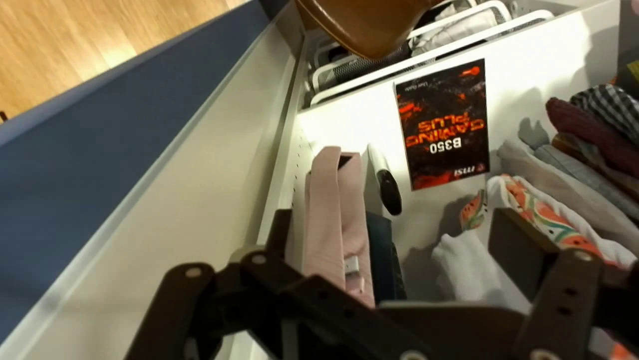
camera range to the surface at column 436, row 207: 29.2 in.
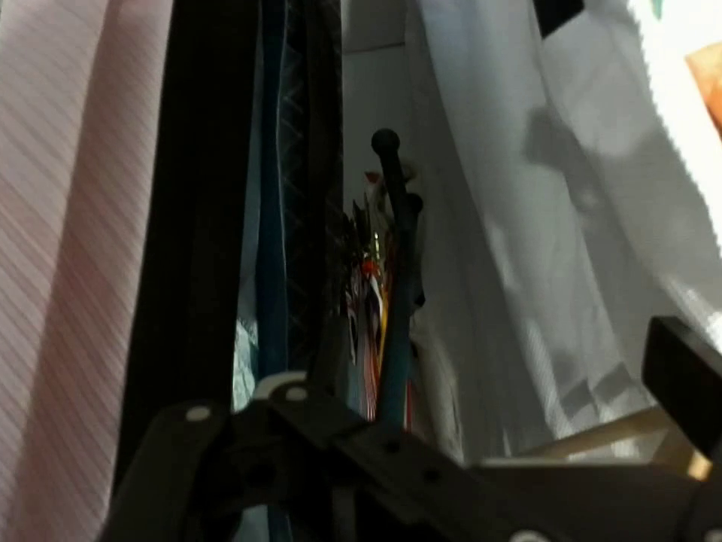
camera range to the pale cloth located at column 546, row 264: 13.3 in.
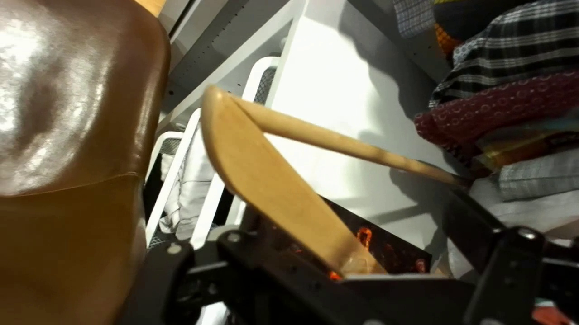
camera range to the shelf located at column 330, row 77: 11.8 in.
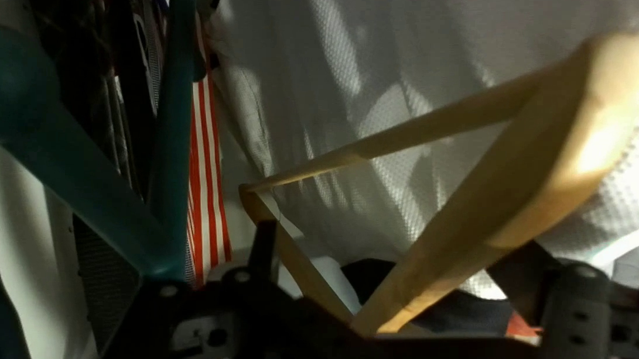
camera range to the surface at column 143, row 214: 5.9 in.
